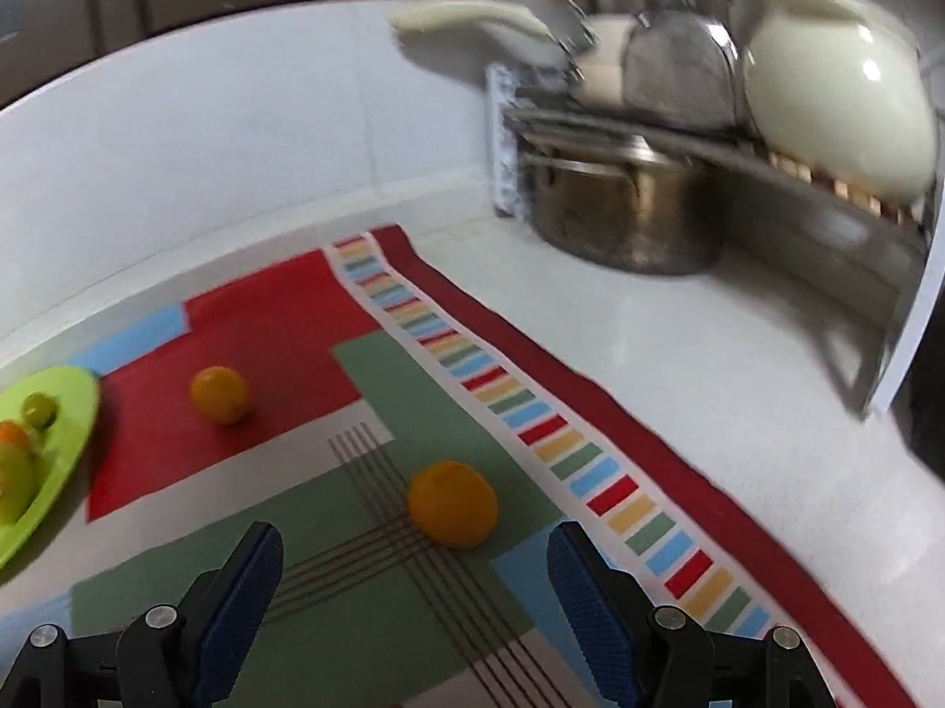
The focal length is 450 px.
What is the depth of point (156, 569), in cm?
16.9
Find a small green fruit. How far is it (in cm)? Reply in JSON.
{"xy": [41, 408], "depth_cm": 23.9}
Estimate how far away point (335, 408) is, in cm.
23.8
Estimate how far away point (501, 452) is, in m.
0.20
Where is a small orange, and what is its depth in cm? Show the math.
Position in the image: (454, 509)
Opposite edges: (417, 472), (488, 536)
Apparent size = √((488 - 417)² + (536 - 472)²) = 96 px
Real size ≈ 3.6 cm
Distance = focal length · real size / apparent size = 450 · 3.6 / 96 = 16.9 cm
